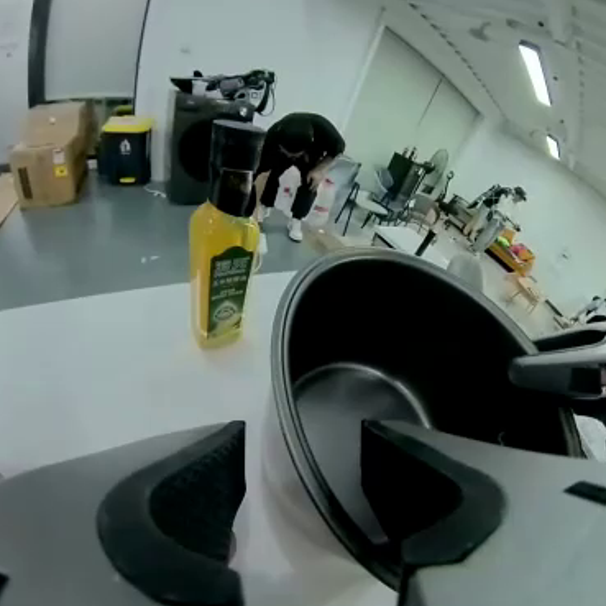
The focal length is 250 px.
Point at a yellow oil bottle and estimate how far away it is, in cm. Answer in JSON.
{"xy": [224, 230], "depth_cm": 16.4}
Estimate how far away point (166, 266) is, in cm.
138.0
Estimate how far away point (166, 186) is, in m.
1.88
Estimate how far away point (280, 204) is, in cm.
235.2
